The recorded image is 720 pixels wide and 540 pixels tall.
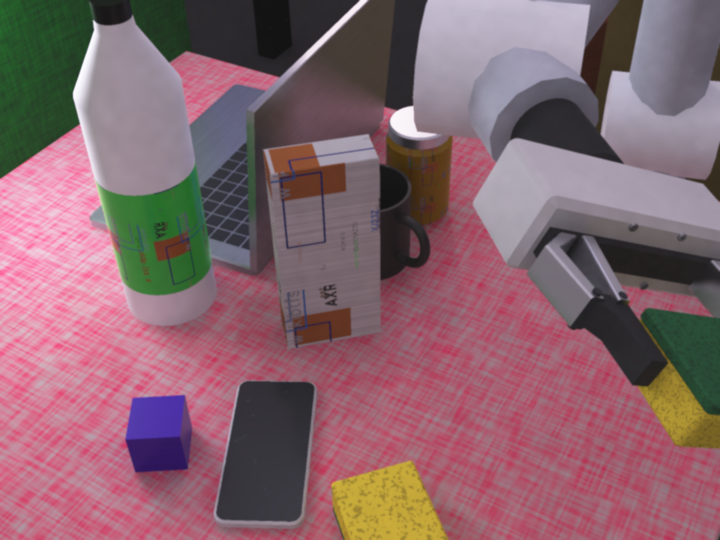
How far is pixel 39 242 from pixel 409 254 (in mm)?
394

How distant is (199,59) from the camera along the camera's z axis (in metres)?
1.258

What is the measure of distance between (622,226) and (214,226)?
583mm

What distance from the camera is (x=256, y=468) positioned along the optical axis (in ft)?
2.397

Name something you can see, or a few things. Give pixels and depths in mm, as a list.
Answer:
- box (326,238): 763 mm
- bottle (145,169): 748 mm

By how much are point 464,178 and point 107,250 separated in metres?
0.403

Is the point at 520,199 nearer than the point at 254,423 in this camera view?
Yes

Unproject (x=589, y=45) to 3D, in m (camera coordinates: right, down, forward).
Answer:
(0.697, -0.683, 2.757)

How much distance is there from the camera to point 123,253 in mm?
817

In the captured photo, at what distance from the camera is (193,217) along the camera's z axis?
2.657ft

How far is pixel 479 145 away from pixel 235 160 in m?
0.291

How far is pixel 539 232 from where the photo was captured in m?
0.438

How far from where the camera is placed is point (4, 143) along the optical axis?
41.01 inches

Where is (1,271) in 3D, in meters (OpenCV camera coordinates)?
(-0.368, 0.002, 0.930)

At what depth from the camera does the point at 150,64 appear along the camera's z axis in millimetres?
716

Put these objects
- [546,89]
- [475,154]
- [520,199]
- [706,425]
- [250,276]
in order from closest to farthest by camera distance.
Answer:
1. [706,425]
2. [520,199]
3. [546,89]
4. [250,276]
5. [475,154]

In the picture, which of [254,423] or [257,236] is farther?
[257,236]

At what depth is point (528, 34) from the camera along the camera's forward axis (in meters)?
0.555
